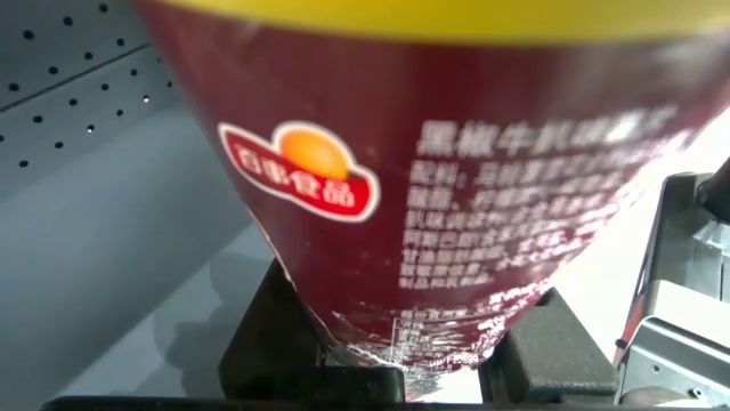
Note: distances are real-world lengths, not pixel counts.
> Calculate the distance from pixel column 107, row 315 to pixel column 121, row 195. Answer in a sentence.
As the crow flies, pixel column 107, row 315 to pixel column 121, row 195 is 95 mm.
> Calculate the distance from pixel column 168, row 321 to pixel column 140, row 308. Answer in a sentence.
As the crow flies, pixel column 168, row 321 to pixel column 140, row 308 is 19 mm.
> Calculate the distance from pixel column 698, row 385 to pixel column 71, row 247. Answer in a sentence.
As the crow flies, pixel column 698, row 385 to pixel column 71, row 247 is 499 mm.
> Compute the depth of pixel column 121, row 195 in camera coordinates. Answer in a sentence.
The camera is separated from pixel column 121, row 195 by 266 mm.
